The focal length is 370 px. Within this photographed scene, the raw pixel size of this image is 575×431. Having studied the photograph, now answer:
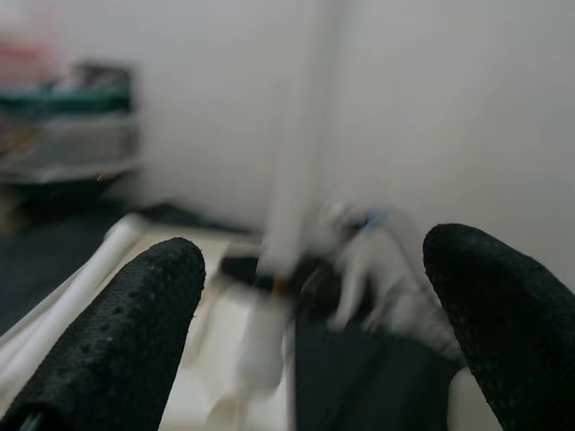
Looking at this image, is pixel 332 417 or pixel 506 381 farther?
pixel 332 417

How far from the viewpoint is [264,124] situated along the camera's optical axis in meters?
0.833

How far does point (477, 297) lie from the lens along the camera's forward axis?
0.078 meters

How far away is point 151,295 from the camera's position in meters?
0.069

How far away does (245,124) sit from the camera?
2.802ft

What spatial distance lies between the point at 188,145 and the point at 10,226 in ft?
1.547

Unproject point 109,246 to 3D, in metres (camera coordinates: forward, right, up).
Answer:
(0.655, -0.329, -0.056)

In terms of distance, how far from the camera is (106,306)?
0.063 m

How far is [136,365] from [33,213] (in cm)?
104.1

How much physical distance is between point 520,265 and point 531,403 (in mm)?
25

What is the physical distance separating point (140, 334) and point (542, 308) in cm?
7.0

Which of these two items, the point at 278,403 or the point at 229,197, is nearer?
the point at 278,403

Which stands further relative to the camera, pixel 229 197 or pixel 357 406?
pixel 229 197

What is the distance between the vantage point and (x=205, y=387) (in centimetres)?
43.6

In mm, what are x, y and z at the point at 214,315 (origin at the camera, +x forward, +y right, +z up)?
(567, -119, -156)

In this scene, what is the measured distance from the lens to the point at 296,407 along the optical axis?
454 mm

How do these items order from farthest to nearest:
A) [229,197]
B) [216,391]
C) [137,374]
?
[229,197] > [216,391] > [137,374]

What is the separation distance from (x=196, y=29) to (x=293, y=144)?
398mm

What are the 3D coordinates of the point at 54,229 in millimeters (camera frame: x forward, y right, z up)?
(842, -552, -32)

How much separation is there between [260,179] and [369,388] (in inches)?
20.70

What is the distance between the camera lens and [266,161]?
85.2 centimetres

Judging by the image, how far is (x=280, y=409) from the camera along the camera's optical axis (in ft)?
1.396

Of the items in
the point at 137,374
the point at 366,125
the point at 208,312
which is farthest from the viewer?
the point at 366,125
